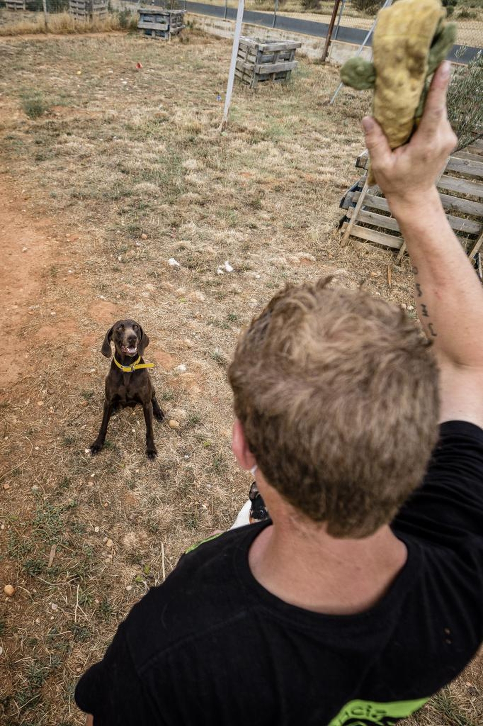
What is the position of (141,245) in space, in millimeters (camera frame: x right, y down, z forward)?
(-1533, -1795, 6219)

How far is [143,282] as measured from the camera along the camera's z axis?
18.3ft

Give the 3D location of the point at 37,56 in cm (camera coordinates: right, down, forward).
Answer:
(-683, -1025, 1363)

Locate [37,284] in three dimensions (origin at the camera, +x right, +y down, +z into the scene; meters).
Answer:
(-2.67, -1.03, 5.32)

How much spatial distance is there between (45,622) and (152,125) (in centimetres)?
1047

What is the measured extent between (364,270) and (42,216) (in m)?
5.29

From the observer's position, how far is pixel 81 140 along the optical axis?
8.84 metres

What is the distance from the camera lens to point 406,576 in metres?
0.93

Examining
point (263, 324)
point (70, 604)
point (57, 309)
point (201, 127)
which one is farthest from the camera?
point (201, 127)

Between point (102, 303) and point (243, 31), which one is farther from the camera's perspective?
point (243, 31)

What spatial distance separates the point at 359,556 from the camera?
35.4 inches

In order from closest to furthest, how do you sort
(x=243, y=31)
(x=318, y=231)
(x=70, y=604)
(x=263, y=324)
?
(x=263, y=324)
(x=70, y=604)
(x=318, y=231)
(x=243, y=31)

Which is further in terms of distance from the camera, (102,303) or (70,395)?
(102,303)

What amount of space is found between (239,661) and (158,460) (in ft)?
9.66

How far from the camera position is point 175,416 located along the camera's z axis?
407cm

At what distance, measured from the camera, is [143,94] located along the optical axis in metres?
11.9

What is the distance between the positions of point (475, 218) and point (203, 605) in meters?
7.92

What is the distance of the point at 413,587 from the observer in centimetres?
92

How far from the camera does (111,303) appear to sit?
5188mm

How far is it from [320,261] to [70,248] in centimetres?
386

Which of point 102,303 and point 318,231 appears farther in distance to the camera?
point 318,231

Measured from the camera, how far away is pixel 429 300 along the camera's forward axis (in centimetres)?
133

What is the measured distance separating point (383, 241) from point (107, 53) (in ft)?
47.2
